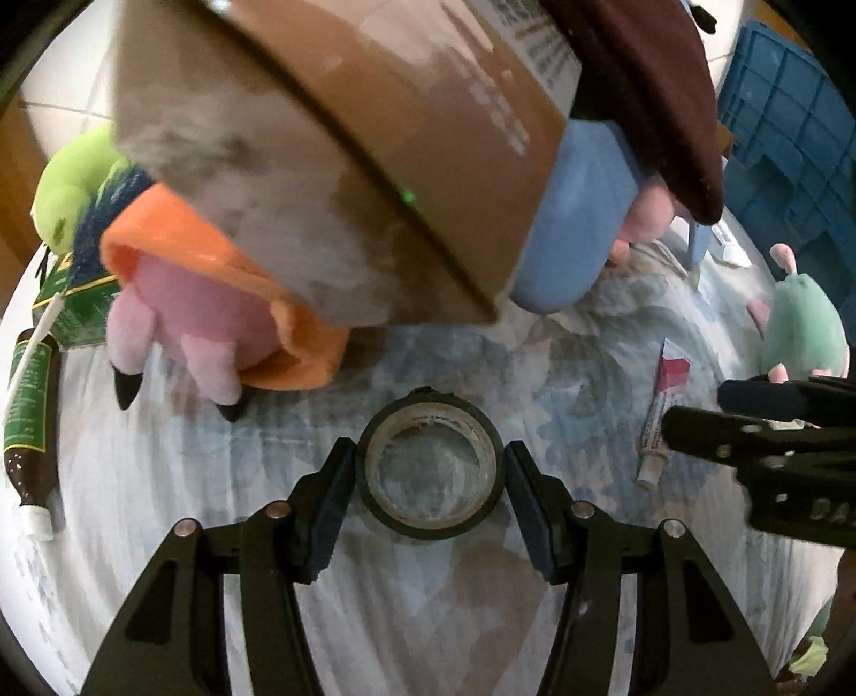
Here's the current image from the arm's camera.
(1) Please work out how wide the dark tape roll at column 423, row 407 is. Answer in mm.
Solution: About 52 millimetres
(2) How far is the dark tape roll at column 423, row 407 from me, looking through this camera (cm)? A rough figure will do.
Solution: About 12 centimetres
